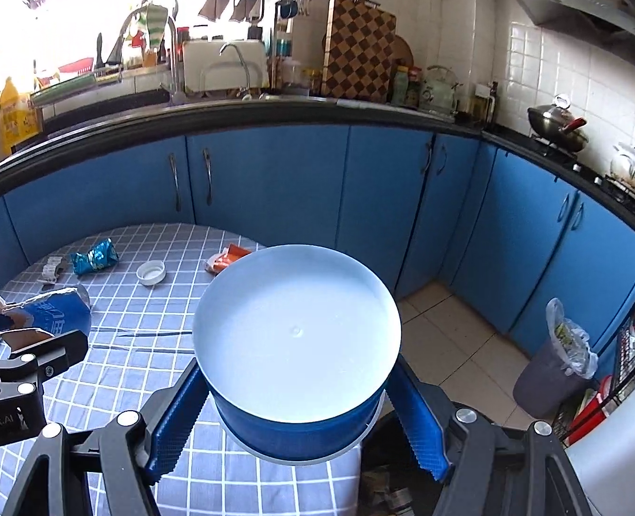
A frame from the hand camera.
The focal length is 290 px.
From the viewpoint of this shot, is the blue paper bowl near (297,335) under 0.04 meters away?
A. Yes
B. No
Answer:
B
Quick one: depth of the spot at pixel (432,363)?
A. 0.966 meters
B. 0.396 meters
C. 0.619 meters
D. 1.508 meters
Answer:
A
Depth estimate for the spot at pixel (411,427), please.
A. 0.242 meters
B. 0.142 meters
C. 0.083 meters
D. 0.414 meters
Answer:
C
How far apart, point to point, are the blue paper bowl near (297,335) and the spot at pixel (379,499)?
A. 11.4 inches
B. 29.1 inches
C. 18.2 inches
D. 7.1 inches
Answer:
C
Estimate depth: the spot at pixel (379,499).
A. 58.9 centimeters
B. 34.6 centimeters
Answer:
B
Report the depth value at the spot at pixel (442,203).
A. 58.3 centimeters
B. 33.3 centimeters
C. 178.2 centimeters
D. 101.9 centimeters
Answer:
D
